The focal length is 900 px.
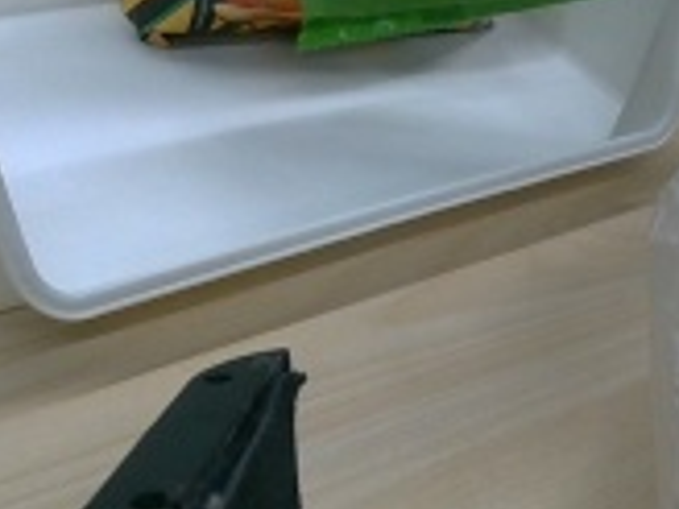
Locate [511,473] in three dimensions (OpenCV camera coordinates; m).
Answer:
(0.046, 0.058, 0.231)

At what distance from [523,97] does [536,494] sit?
0.20 metres

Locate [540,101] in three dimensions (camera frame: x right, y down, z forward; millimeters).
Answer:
(85, -64, 375)

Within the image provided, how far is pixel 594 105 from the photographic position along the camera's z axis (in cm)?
37.6

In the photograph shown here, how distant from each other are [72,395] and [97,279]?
0.04m

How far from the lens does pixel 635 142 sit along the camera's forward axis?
1.028 ft

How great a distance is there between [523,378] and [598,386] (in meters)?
0.02

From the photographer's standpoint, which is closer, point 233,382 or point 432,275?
point 233,382

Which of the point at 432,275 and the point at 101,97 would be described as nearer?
the point at 432,275

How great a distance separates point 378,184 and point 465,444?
0.381 ft

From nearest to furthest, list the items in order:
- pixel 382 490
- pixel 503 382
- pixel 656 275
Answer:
pixel 656 275 → pixel 382 490 → pixel 503 382

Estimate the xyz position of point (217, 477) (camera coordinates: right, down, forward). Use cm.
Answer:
(-1.0, 1.9, 7.7)

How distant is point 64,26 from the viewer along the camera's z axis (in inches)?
15.24

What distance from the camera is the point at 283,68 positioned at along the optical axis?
1.242ft

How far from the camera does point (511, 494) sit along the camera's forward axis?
225 millimetres

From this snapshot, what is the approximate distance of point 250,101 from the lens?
357mm

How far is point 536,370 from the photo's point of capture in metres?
0.26

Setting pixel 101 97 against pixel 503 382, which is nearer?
pixel 503 382

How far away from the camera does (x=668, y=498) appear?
192 mm

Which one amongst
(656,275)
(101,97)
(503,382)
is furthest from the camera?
(101,97)

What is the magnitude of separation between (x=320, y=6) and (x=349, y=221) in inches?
3.21

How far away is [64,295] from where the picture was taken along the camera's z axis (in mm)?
234

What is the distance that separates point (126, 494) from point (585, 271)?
0.806 ft
